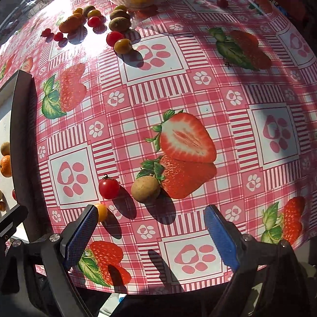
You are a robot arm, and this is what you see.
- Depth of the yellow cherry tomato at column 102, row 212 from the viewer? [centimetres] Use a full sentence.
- The distance from the camera to the yellow cherry tomato at column 102, row 212 comes out to 14.2 centimetres.
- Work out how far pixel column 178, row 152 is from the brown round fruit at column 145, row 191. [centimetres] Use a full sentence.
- The actual distance between pixel column 178, row 152 and the brown round fruit at column 145, row 191 is close to 4.9 centimetres.
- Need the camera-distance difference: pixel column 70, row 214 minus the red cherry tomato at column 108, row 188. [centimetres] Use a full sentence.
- Compared with the red cherry tomato at column 108, row 188, pixel column 70, row 214 is farther from the lens by 2.4 centimetres.
